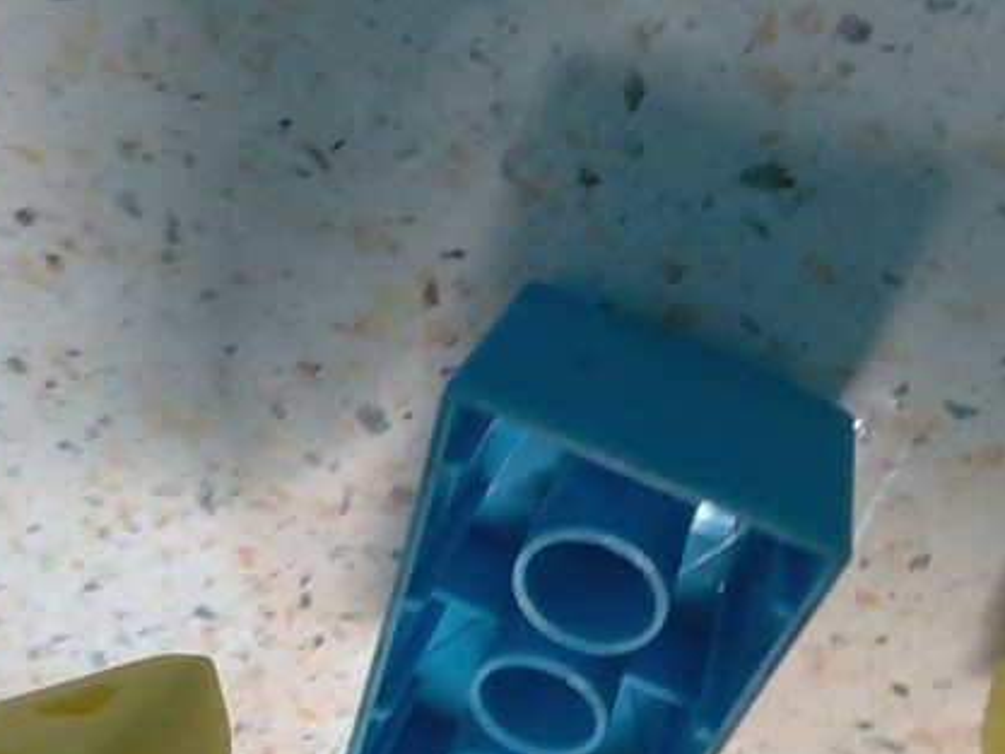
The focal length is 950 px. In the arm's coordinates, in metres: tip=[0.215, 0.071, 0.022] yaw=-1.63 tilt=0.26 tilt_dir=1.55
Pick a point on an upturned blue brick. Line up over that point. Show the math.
Upturned blue brick: at (598, 608)
Going straight down, the gripper lands at: (603, 701)
Error right in the image ≈ 0.001 m
Error up in the image ≈ 0.016 m
Image right, in the arm's axes = (cos(yaw), sin(yaw)) = (cos(-1.63), sin(-1.63)) = (-0.059, -0.998)
Image up, in the arm's axes = (-sin(yaw), cos(yaw)) = (0.998, -0.059)
Move = error right × image right + error up × image up = 0.001 × (-0.059, -0.998) + 0.016 × (0.998, -0.059) = (0.016, -0.002) m
New position = tip + move = (0.215, 0.071) + (0.016, -0.002) = (0.231, 0.069) m
Distance to move = √(0.016² + (-0.002)²) = 0.016 m
Lined up before moving (within 0.02 m)? 0.016 < 0.02, so yes
